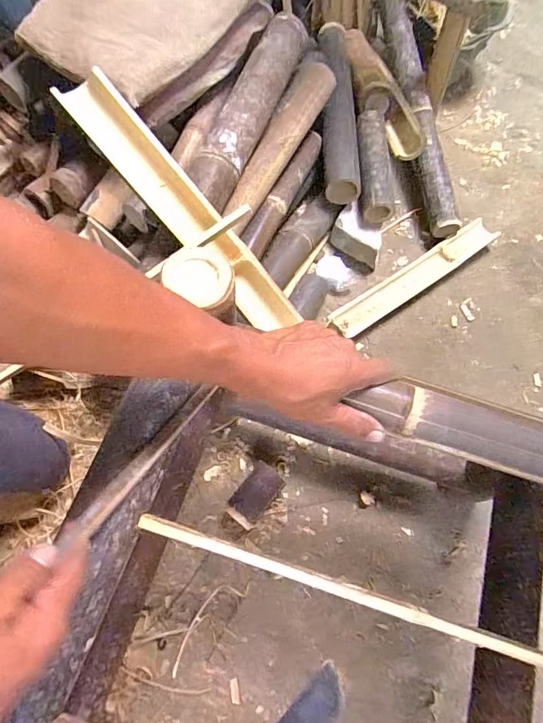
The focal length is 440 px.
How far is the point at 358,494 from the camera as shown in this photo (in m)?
0.79

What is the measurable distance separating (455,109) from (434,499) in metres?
0.97

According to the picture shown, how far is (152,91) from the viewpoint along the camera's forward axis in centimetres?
74.9

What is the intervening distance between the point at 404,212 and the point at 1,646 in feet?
3.27

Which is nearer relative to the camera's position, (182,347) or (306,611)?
(182,347)

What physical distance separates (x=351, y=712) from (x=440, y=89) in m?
1.31

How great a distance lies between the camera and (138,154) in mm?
704

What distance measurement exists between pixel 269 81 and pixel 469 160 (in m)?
0.56

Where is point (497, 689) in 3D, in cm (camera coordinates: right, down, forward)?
(25.3, 36.8, 49.2)

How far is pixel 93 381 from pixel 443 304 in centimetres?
72.2

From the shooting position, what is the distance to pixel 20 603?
28.0 cm

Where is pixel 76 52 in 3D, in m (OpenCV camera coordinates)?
(-0.335, -0.531, 0.754)

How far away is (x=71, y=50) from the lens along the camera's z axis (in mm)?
756

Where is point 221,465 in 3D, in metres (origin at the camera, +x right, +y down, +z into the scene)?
(-0.093, 0.192, 0.808)

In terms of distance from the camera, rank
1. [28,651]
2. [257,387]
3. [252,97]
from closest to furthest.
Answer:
[28,651], [257,387], [252,97]

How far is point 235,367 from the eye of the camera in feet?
1.13

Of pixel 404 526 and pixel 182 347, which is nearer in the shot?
pixel 182 347

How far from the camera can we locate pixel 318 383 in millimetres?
381

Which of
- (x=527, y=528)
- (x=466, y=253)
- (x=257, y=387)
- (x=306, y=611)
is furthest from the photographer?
(x=466, y=253)

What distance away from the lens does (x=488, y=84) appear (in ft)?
3.77

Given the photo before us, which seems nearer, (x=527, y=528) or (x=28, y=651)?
(x=28, y=651)

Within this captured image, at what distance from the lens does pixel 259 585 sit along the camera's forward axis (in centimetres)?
73.0

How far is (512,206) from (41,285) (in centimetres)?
109.0
